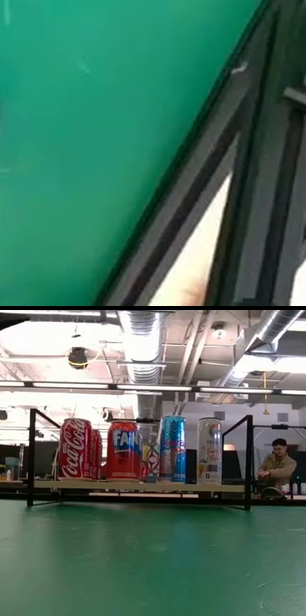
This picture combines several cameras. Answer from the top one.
Report the depth value at pixel x=295, y=169. (in cm)
About 22.7 cm.
How far back from the lens is pixel x=169, y=285? (in cm)
About 32.6 cm.
Can you tell how far pixel x=20, y=198 is from the camera? (in cm)
About 29.9 cm.
In terms of distance from the camera, does pixel x=215, y=281 exceed pixel x=104, y=301? (Y/N)
N.
How far is pixel x=130, y=75 from me, looking through this camera? (in cm)
About 28.3 cm.
